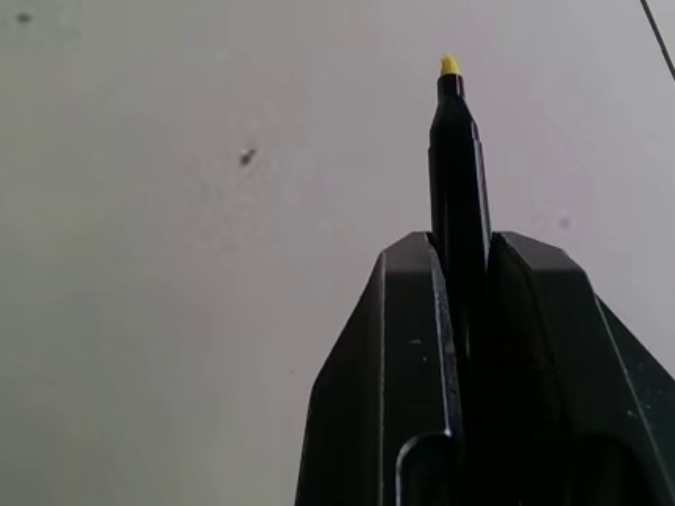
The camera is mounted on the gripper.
depth at the spot at (x=427, y=236): 9.7 cm.
camera-nearest of the spot at (x=535, y=338) and the marker @ (x=455, y=163): The spot at (x=535, y=338).
measured distance the spot at (x=535, y=338) to the marker @ (x=455, y=163): 3.6 cm.
camera-to-spot at (x=321, y=378) distance: 6.8 cm.
nearer item, the spot at (x=438, y=174) vs the spot at (x=561, y=311): The spot at (x=561, y=311).
